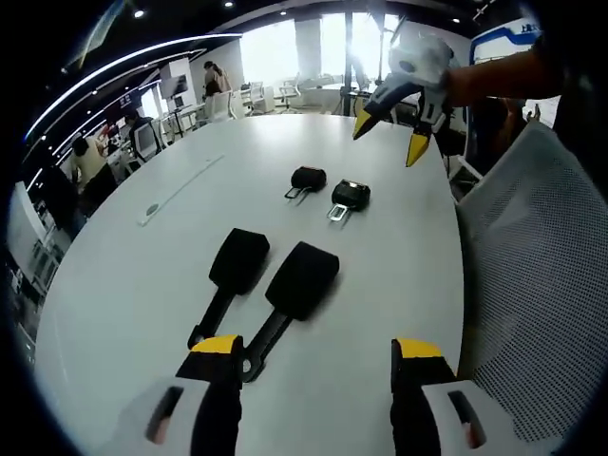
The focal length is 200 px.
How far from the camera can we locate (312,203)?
30.3 cm

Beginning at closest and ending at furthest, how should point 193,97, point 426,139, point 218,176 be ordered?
1. point 426,139
2. point 218,176
3. point 193,97

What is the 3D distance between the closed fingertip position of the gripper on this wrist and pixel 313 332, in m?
0.07

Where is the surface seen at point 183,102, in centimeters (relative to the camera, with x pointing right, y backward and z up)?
(-256.4, -265.1, 275.2)

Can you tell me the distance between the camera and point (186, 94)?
281.6 centimetres

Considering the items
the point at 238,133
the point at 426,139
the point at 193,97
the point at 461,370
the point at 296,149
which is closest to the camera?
the point at 461,370

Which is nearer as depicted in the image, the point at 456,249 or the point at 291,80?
the point at 456,249

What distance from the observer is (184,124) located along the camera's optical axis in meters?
2.83

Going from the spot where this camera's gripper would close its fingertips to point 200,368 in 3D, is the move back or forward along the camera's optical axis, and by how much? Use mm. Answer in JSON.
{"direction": "back", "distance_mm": 50}

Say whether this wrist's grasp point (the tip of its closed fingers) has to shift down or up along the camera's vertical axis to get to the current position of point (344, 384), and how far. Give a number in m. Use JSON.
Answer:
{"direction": "down", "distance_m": 0.068}

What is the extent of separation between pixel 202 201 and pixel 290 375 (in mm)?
323

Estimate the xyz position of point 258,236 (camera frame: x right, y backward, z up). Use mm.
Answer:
(-62, -226, 5)

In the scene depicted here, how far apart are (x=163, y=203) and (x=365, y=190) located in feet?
1.33

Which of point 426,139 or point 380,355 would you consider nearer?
point 380,355

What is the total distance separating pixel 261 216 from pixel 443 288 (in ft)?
0.87

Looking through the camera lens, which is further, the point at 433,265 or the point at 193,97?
the point at 193,97

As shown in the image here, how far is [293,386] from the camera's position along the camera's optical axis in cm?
14.4

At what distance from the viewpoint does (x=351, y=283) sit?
0.21 m

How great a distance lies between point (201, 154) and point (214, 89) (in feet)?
9.28

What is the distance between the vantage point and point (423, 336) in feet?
0.54

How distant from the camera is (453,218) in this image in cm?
27.1

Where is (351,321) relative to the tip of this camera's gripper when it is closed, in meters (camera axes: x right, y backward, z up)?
(0.034, -0.068, -0.021)

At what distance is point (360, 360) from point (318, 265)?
101mm

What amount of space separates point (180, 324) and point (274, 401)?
0.14 metres

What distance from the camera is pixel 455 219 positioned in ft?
0.88

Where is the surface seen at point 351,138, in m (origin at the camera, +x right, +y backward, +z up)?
(0.104, -0.495, 0.282)

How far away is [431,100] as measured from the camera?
193mm
